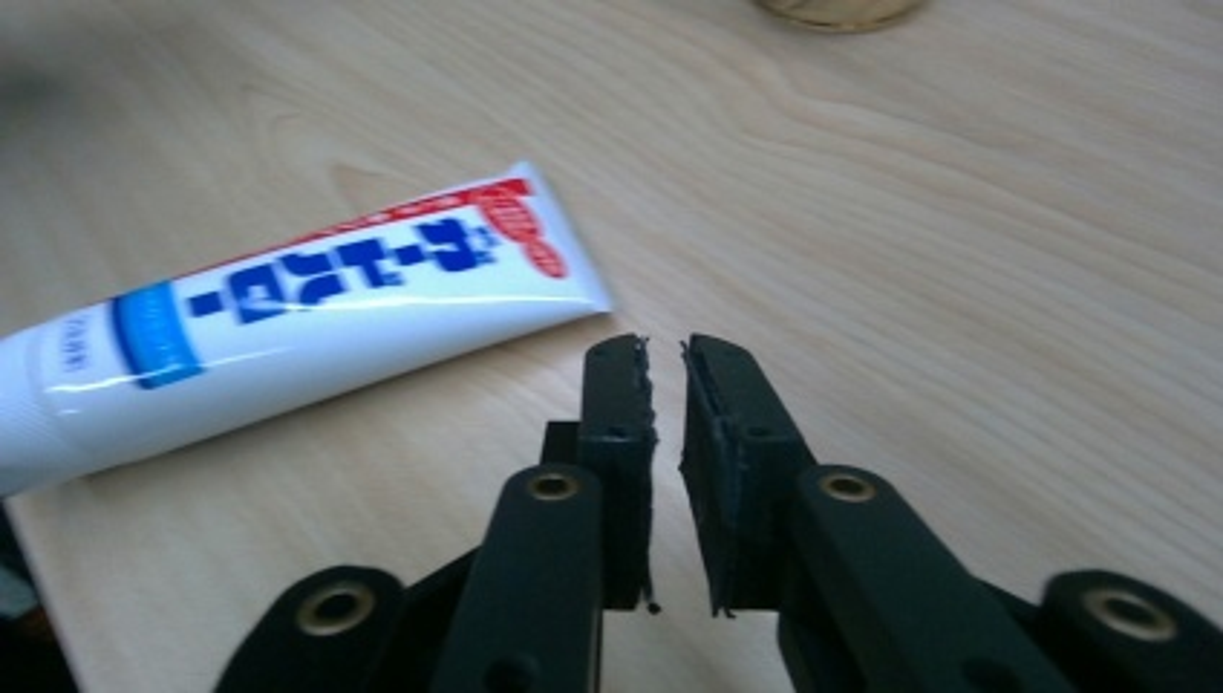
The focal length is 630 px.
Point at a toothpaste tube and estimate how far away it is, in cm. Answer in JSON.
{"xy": [451, 272], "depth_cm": 15.8}
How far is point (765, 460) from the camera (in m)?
0.07
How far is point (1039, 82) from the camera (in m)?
0.19
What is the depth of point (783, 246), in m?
0.17
